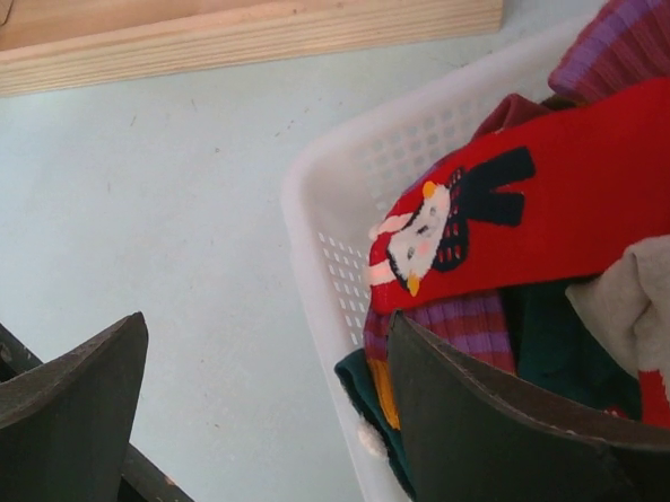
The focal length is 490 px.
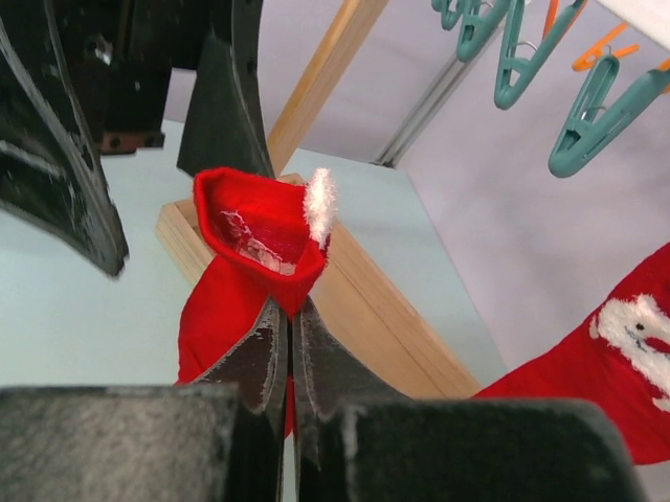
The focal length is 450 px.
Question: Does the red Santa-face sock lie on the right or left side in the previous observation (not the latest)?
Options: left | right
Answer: right

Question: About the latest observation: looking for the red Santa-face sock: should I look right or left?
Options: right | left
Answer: right

